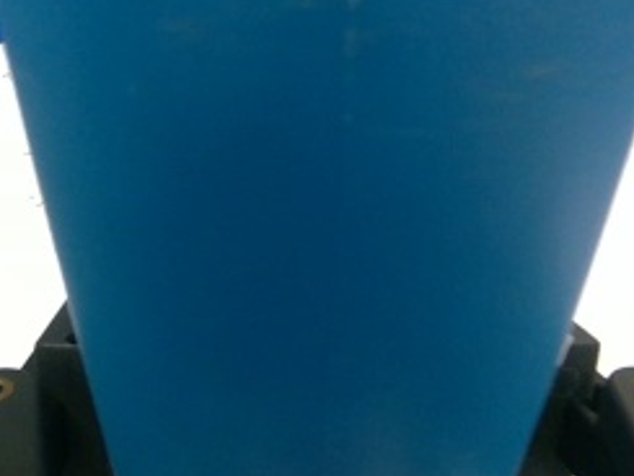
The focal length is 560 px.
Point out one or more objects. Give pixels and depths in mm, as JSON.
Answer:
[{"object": "blue wall", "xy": [340, 228], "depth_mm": 43}]

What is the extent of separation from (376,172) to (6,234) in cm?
21.8

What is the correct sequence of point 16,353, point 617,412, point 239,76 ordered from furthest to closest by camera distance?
point 16,353
point 617,412
point 239,76

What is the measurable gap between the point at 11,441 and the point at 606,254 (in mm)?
218

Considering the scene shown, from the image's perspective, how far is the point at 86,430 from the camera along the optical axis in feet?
0.244

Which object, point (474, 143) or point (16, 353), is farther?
point (16, 353)

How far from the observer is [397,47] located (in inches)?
1.46

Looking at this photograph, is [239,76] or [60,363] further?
[60,363]

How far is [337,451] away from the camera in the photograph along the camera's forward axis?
56mm

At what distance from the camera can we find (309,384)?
5.1 centimetres

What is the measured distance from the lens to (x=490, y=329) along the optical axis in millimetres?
51

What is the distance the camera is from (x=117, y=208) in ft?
0.142

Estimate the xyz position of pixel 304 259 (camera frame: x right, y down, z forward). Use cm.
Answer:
(-0.1, 0.2, 4.4)

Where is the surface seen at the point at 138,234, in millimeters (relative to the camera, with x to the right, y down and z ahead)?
(-14, 0, 44)

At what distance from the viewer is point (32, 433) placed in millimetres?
59

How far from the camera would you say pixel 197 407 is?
0.176 ft
